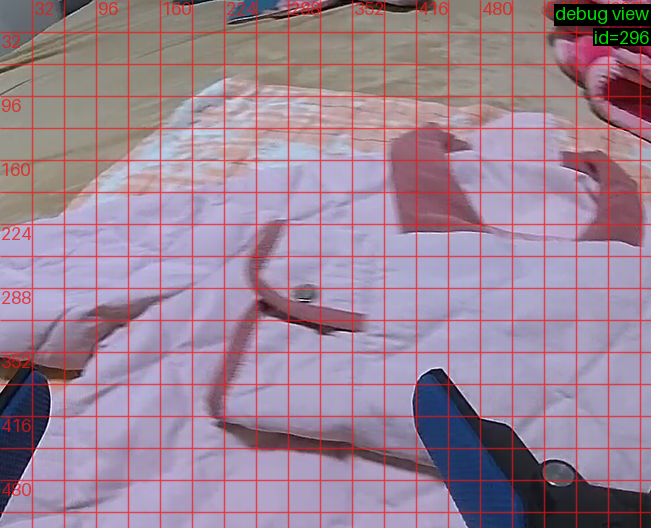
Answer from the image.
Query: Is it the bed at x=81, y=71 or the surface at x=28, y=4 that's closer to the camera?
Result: The bed at x=81, y=71
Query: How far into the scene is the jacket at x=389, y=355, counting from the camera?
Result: About 24.0 centimetres
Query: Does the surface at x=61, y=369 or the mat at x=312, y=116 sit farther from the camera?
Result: The mat at x=312, y=116
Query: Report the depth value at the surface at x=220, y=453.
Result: About 23.2 centimetres
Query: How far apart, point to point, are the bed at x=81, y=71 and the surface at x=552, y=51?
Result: About 90.9 centimetres
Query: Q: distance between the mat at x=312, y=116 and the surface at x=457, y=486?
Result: About 50.3 centimetres
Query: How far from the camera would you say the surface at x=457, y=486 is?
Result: About 9.3 centimetres
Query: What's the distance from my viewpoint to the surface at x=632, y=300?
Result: About 23.2 centimetres
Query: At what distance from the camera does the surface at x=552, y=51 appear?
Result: About 68.8 centimetres
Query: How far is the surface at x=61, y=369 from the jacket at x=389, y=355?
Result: About 22.1 centimetres
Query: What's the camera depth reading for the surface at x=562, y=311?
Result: About 23.4 centimetres
